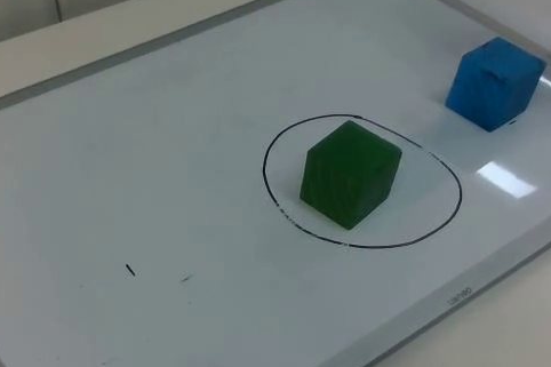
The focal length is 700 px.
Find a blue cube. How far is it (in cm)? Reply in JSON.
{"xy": [492, 82], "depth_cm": 56.7}
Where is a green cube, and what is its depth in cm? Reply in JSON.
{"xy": [350, 174], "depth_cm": 48.6}
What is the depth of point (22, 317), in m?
0.469
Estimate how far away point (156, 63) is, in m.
0.659
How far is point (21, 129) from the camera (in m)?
0.596
